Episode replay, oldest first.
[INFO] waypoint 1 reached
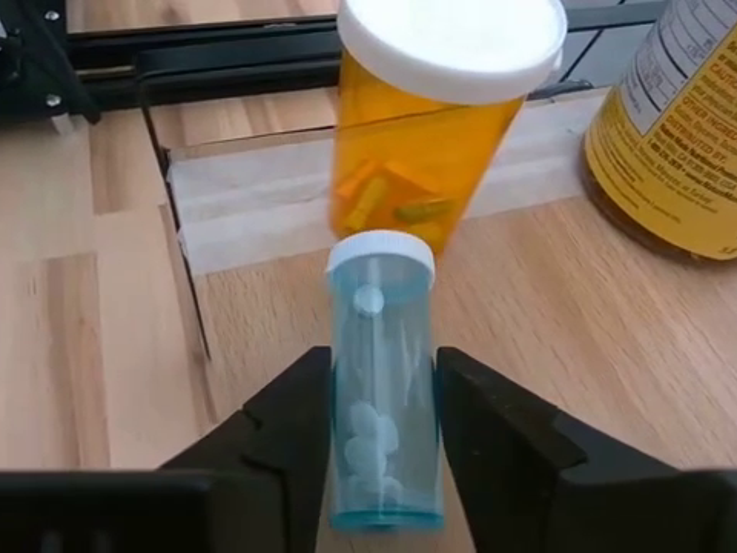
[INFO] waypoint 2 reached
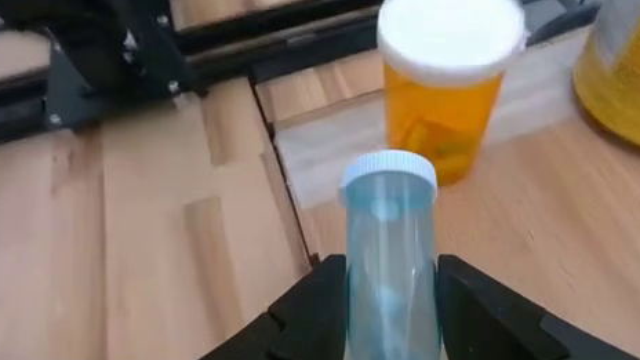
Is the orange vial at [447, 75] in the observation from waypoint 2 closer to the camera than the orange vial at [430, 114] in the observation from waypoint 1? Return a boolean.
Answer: False
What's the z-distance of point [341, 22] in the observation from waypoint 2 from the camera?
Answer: 0.454m.
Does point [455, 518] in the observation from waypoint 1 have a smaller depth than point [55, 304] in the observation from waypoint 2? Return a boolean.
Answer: True
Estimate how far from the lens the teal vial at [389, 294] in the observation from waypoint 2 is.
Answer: 0.100m.
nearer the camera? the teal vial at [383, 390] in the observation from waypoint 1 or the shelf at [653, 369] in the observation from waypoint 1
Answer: The teal vial.
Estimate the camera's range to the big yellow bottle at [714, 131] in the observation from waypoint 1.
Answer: 0.126m.
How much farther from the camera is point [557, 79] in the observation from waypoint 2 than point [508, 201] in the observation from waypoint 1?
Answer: 0.039m.
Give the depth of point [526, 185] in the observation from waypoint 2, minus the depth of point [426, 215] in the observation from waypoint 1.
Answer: 0.045m.
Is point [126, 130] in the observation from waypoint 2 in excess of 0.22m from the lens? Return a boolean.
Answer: True
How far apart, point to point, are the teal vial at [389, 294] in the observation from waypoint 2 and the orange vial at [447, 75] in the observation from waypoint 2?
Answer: 0.065m.
